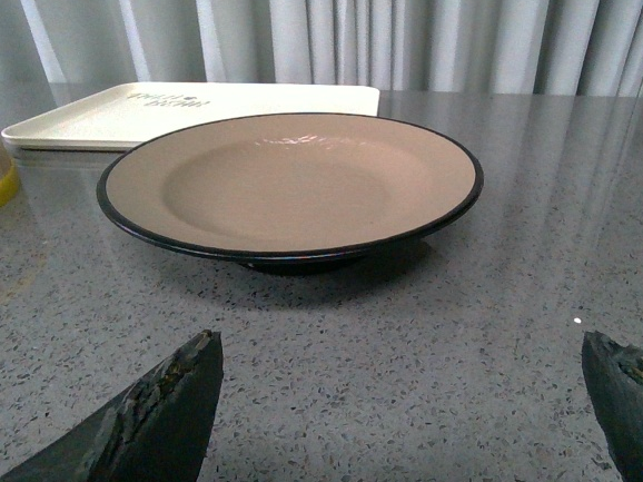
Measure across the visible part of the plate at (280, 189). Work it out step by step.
Actual size: about 20.4 cm
Edge pixels: (100, 206), (481, 172)
Size in pixels = sqrt((481 - 100)^2 + (206 - 172)^2) = 383 px
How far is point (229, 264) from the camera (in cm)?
25.9
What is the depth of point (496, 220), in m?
0.314
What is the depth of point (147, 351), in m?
0.198
